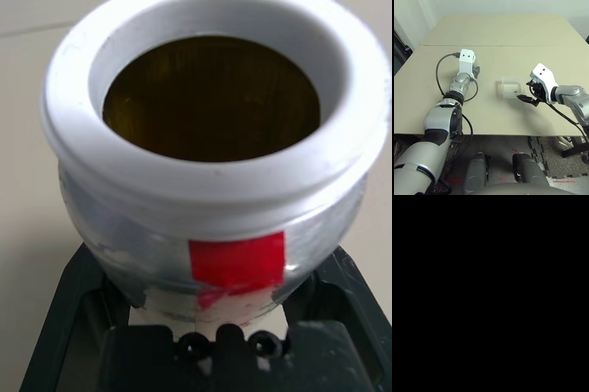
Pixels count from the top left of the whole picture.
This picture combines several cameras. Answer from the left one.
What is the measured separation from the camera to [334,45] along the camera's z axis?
6.3cm

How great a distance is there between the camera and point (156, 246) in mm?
54

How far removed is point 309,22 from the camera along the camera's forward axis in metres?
0.066

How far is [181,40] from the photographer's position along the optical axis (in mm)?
74

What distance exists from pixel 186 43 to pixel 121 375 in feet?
0.231

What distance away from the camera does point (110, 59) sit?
0.215 ft

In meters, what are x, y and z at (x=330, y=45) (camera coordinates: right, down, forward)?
(0.026, -0.029, 0.063)

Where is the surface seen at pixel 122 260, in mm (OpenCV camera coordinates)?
(-14, 12, 59)

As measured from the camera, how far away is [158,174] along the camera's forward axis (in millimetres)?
48

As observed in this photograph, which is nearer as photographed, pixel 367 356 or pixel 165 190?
pixel 165 190

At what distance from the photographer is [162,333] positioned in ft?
0.201

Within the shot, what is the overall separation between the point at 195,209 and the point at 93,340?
0.056 metres

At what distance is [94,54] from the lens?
0.060 m

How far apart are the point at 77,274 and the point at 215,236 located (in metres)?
0.050

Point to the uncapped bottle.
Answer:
(220, 139)

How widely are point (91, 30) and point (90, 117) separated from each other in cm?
2.3
